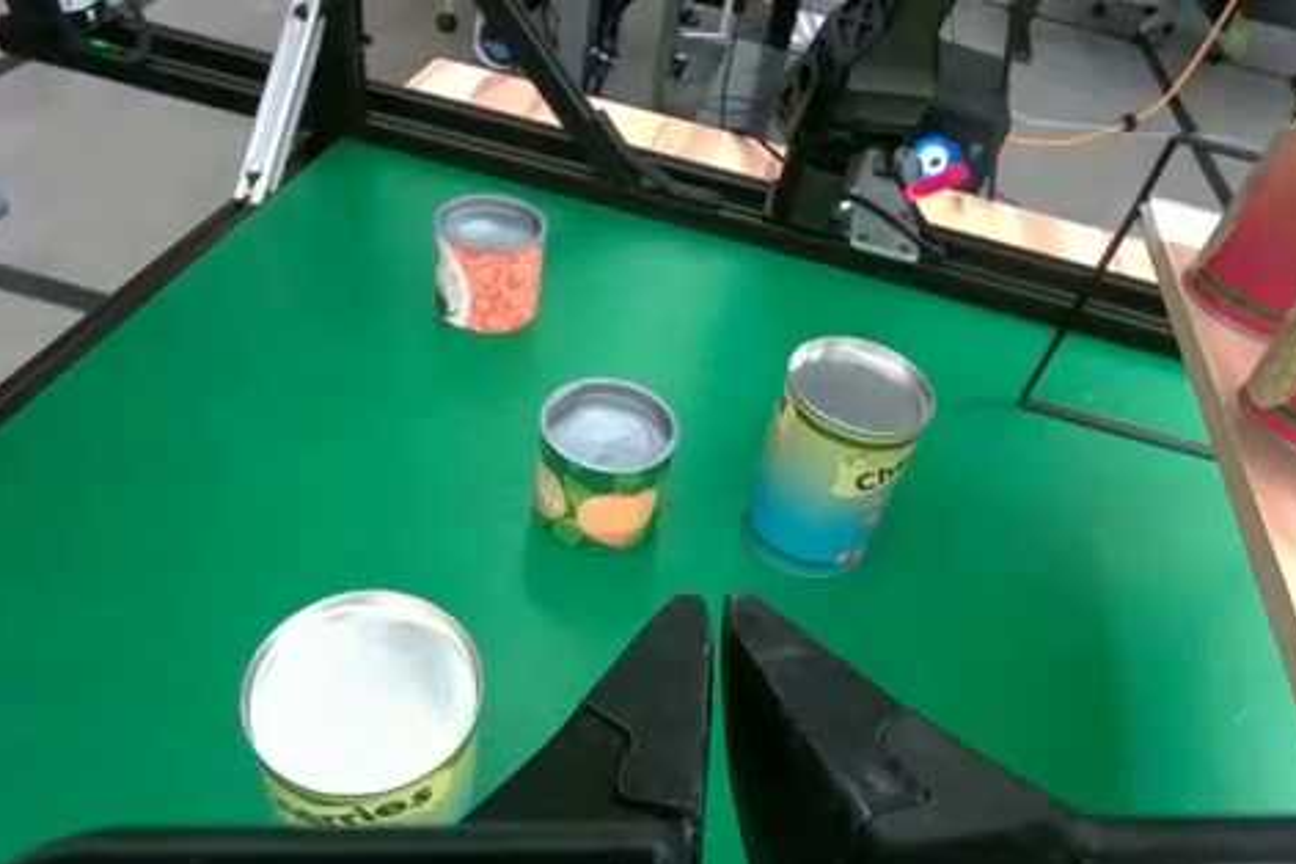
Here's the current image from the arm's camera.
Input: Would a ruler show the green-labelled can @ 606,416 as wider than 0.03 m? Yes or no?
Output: Yes.
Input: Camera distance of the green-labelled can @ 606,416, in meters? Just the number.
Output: 0.427
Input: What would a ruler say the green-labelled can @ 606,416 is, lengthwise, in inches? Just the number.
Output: 3.2
